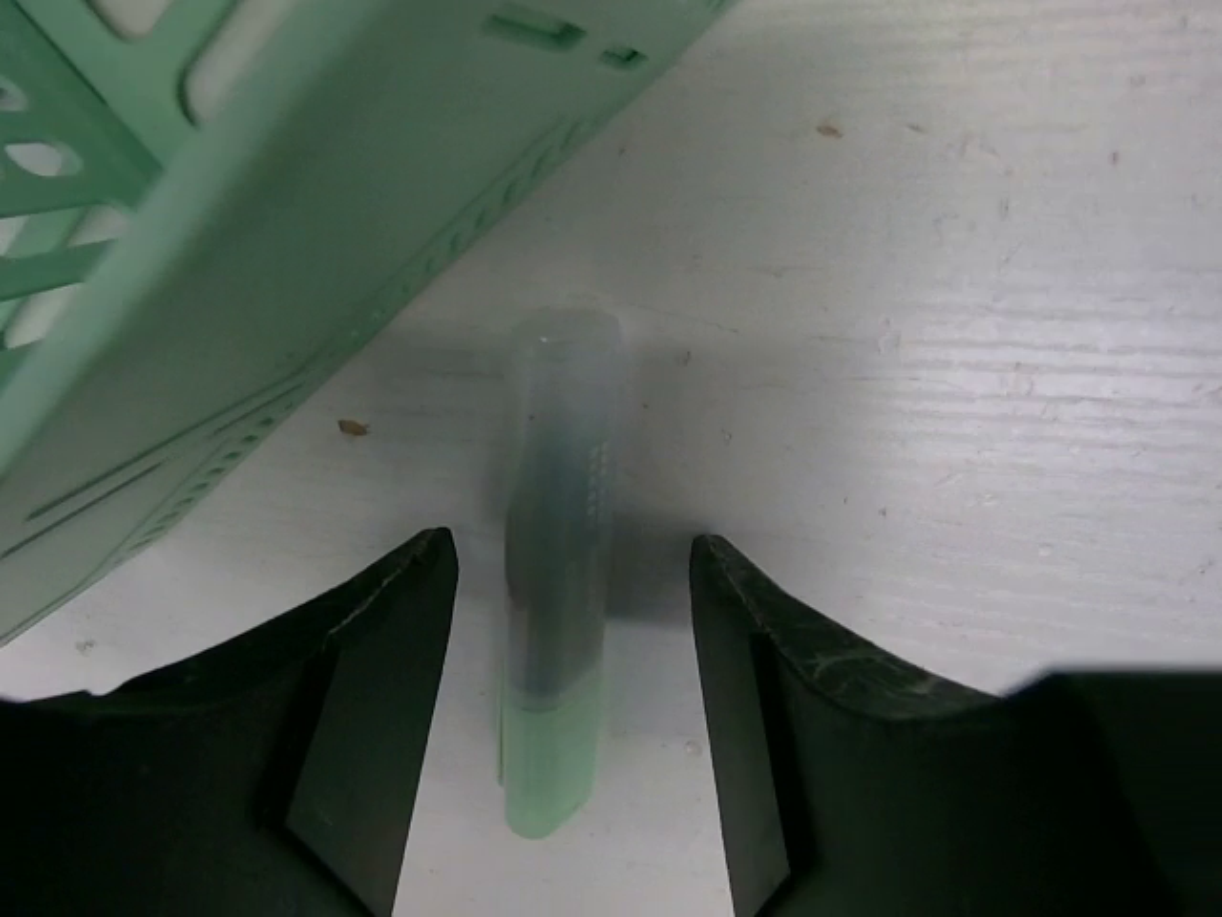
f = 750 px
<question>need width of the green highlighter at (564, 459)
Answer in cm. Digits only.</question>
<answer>2.1</answer>
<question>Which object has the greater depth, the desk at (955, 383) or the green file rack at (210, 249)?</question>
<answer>desk</answer>
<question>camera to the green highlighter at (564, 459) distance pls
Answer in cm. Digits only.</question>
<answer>14.4</answer>
